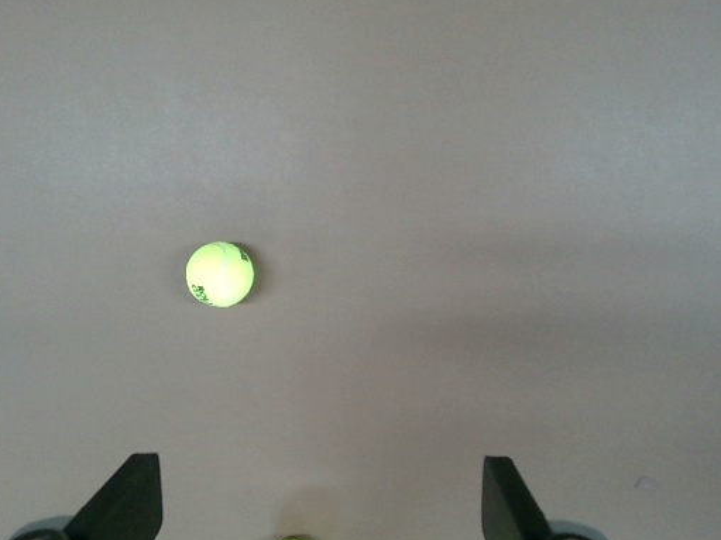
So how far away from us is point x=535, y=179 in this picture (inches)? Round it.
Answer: roughly 23 inches
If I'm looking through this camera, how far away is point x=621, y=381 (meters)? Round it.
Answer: roughly 0.63 meters
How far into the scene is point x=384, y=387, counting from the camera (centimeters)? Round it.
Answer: roughly 62 centimeters
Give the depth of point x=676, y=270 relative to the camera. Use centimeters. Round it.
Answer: roughly 61 centimeters
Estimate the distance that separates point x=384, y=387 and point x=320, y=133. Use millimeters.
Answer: roughly 290 millimeters
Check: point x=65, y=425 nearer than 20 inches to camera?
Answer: no
